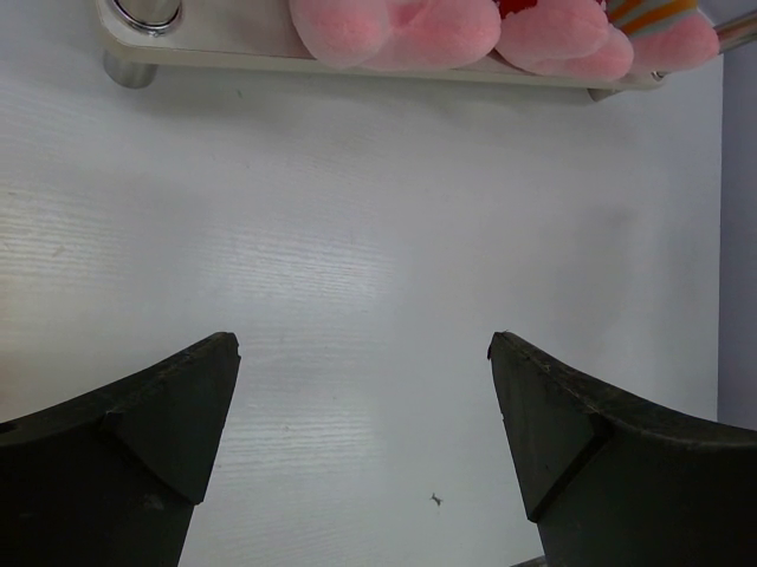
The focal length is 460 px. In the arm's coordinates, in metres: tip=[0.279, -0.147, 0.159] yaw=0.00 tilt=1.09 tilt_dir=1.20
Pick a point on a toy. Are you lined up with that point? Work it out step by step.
Toy: at (374, 34)
Spot straight below the gripper: (229, 336)
Error right in the picture ≈ 0.020 m
Error up in the picture ≈ 0.125 m
Picture right, in the arm's axes = (cos(yaw), sin(yaw)) = (cos(0.00), sin(0.00)) = (1.000, 0.000)
Picture up, in the arm's axes = (-sin(yaw), cos(yaw)) = (0.000, 1.000)
Move = error right × picture right + error up × picture up = 0.020 × (1.000, 0.000) + 0.125 × (0.000, 1.000) = (0.020, 0.125) m
Target = tip + move = (0.279, -0.147) + (0.020, 0.125) = (0.299, -0.022) m
Length of the move = √(0.020² + 0.125²) = 0.127 m
Lined up (within 0.02 m)? 0.127 ≥ 0.02, so no
